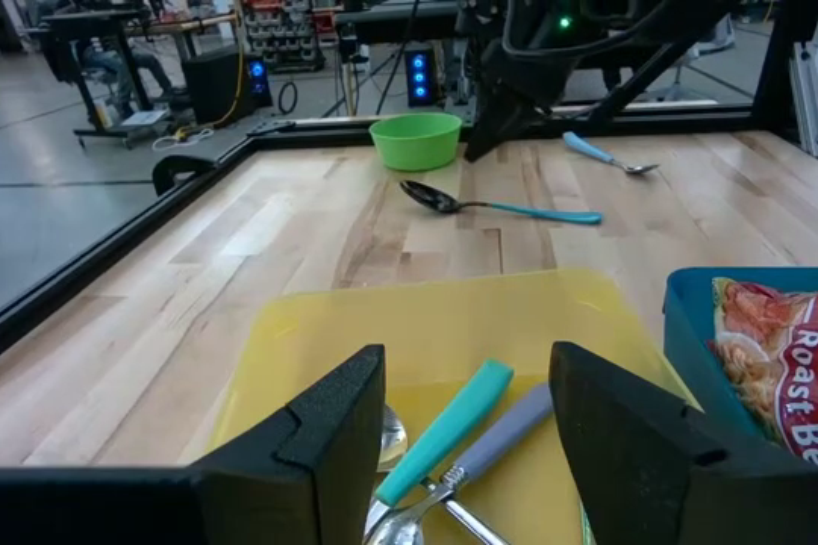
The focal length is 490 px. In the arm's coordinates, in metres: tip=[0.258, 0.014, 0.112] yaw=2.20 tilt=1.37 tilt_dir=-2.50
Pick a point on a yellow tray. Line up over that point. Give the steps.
Yellow tray: pixel (388, 327)
Going straight down, the gripper lands: below the image
Gap right in the image ≈ -0.037 m
Gap up in the image ≈ 0.133 m
Image right, in the arm's axes = (cos(yaw), sin(yaw)) = (cos(2.20), sin(2.20)) = (-0.589, 0.808)
Image up, in the arm's axes = (-sin(yaw), cos(yaw)) = (-0.808, -0.589)
Move = gap right · image right + gap up · image up = -0.037 · (-0.589, 0.808) + 0.133 · (-0.808, -0.589) = (-0.086, -0.108) m
Goal = tip + move = (0.258, 0.014) + (-0.086, -0.108) = (0.172, -0.094) m
Length of the move = √((-0.086)² + (-0.108)²) = 0.138 m
Lined up before moving (within 0.02 m)? 0.138 ≥ 0.02, so no
